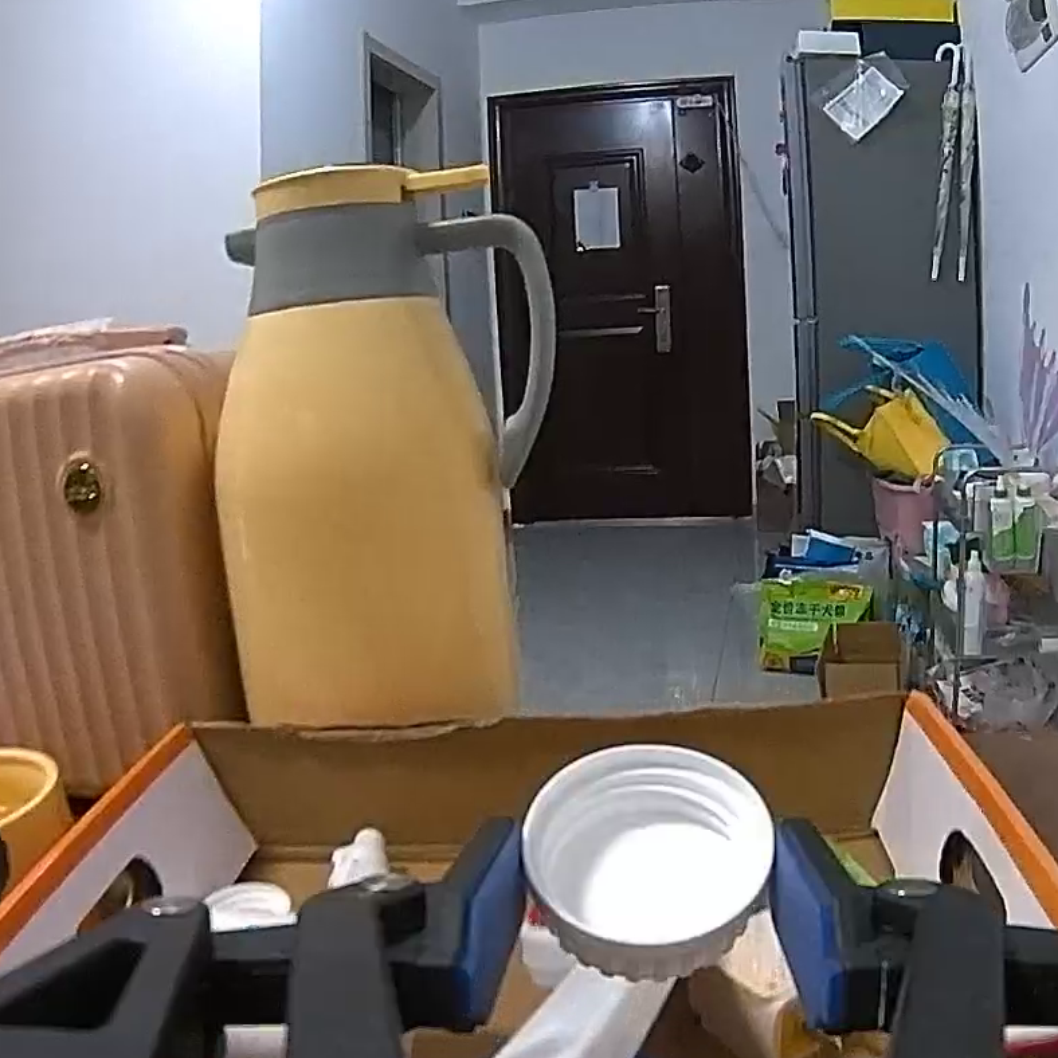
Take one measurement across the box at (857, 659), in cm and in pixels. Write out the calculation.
Physical size ≈ 19.3 cm
Opposite edges: (819, 661), (904, 657)
Apparent size = √((904 − 819)² + (661 − 657)²) = 85 px
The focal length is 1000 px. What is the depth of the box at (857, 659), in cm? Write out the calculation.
Distance from the camera = focal length × physical size ÷ apparent size = 1000 × 19.3 ÷ 85 = 227.1 cm
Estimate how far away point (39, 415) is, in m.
0.417
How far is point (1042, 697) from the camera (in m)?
2.013
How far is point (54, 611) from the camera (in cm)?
44.4
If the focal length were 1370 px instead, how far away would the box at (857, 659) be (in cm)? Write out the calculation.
Distance from the camera = focal length × physical size ÷ apparent size = 1370 × 19.3 ÷ 85 = 311.1 cm
